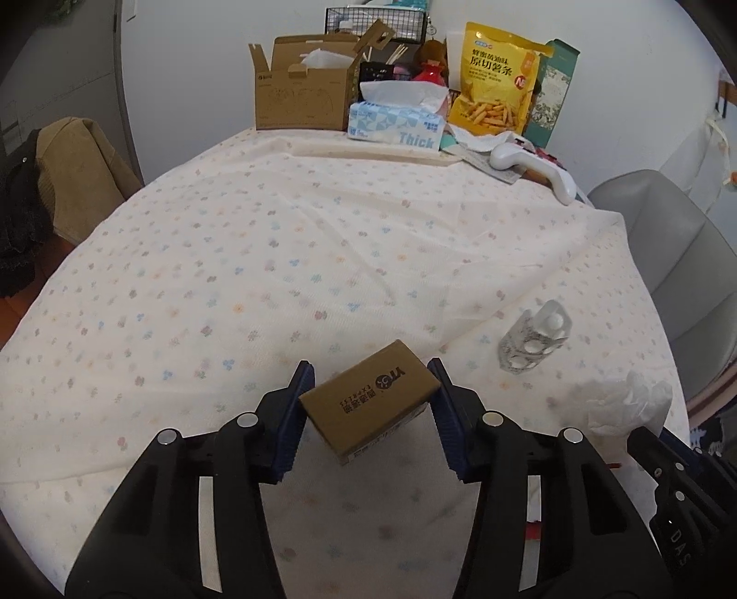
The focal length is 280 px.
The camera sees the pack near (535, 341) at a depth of 0.135 m.
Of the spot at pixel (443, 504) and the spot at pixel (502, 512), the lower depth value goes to the spot at pixel (502, 512).
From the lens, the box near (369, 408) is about 0.091 m away.
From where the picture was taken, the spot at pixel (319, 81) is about 0.350 m away.
